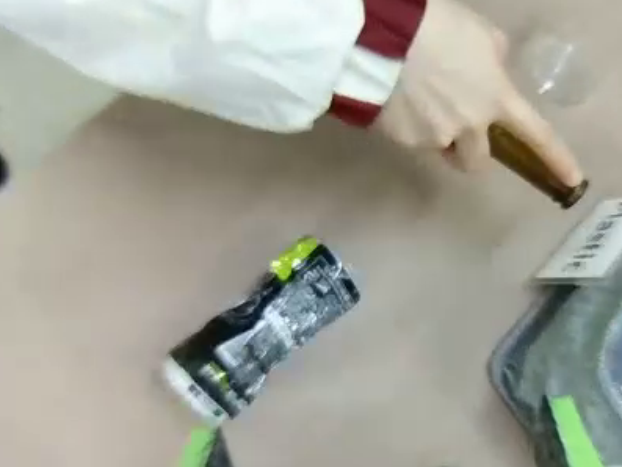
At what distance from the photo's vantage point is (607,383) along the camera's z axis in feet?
0.948

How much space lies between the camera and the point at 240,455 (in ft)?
1.155

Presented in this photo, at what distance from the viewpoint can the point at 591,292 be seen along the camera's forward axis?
0.356 meters

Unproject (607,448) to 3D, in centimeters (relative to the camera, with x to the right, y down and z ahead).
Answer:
(18.8, 13.6, 30.9)

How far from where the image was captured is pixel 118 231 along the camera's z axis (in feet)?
1.269

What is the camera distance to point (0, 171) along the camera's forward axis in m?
1.289

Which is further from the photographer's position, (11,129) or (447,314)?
(11,129)

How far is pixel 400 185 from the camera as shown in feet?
1.427

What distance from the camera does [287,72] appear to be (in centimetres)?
28.6

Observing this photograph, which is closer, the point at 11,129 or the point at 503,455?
the point at 503,455

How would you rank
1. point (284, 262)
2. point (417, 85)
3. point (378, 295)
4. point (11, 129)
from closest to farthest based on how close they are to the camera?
point (417, 85), point (284, 262), point (378, 295), point (11, 129)

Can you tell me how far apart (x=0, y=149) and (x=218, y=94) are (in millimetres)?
1293

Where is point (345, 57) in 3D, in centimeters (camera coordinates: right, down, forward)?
(1.7, -9.2, 28.7)

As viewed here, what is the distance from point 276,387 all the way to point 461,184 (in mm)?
217

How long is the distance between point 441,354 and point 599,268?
133 millimetres

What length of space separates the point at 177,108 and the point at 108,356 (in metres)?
0.191

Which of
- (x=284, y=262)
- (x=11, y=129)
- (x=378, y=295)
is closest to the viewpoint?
(x=284, y=262)

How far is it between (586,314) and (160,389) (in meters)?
0.286

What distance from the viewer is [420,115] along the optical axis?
1.050 ft

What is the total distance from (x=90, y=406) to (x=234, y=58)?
0.779 feet

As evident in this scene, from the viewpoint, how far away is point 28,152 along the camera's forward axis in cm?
134.4

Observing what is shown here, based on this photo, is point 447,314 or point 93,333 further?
point 447,314

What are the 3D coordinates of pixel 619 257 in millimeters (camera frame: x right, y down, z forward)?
(224, 15, 371)
